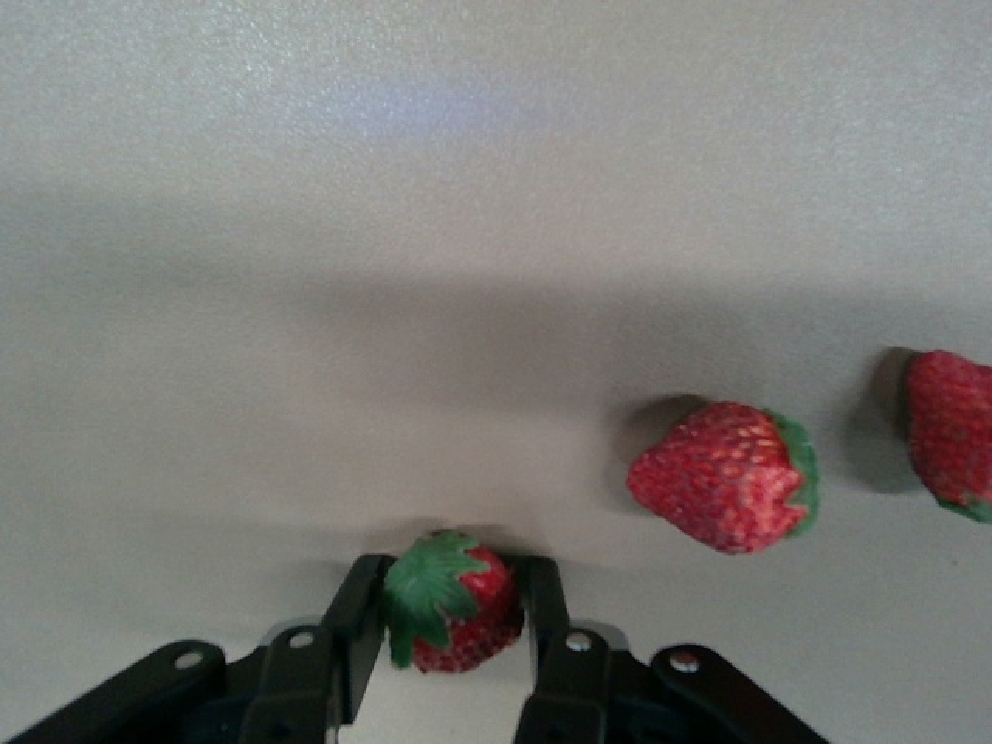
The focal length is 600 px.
Q: How wide is the strawberry at (732, 479) from the gripper's point of view, in cm? A rough figure will do. Say it as you would aloud.
A: three centimetres
